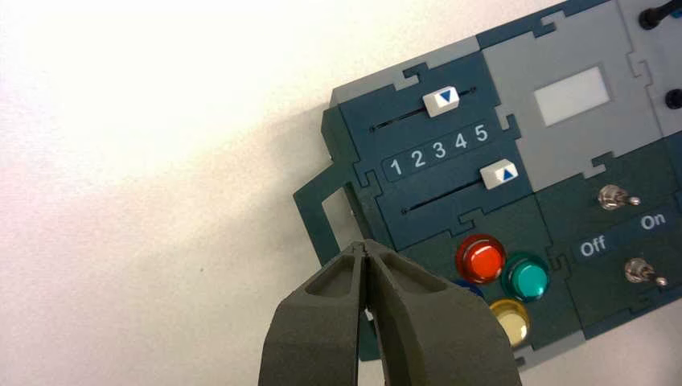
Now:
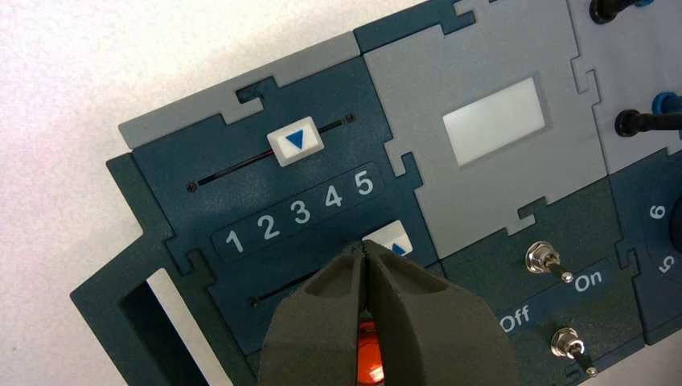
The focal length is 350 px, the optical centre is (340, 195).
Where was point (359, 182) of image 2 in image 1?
[478, 132]
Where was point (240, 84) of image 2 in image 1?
[405, 67]
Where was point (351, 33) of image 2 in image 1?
[474, 36]
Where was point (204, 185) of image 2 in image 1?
[380, 128]
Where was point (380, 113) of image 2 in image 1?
[492, 87]
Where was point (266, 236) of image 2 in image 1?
[416, 165]
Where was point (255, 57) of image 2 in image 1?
[383, 66]
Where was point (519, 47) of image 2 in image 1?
[587, 45]
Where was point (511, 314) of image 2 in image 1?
[590, 241]
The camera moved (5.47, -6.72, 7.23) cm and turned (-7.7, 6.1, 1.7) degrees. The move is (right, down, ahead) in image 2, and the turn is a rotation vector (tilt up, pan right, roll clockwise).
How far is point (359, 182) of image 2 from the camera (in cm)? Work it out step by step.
Same point in image 1: (478, 132)
Lens distortion: small
With the camera's turn undone = (478, 132) rotated by (7.7, -6.1, -1.7) degrees = (438, 82)
Parallax in y = 82 - 182 = -100 px
Pixels from centre = 82 - 195 = -113 px
Depth = (focal length * move down - pixels from centre * move ahead) / parallax = (350 * (-6.72) - (-113) * 7.23) / (-100) = (-2352 - (-816.99)) / (-100) = -1535.01 / (-100) = 15.4 cm
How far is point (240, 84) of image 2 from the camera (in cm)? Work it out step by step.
Same point in image 1: (405, 67)
Lens distortion: small
With the camera's turn undone = (405, 67) rotated by (7.7, -6.1, -1.7) degrees = (365, 11)
Parallax in x = 365 - 240 = 125 px
Pixels from centre = 365 - 340 = 25 px
Depth = (focal length * move right - pixels from centre * move ahead) / parallax = (350 * 5.47 - 25 * 7.23) / 125 = (1914.5 - 180.75) / 125 = 1733.75 / 125 = 13.9 cm
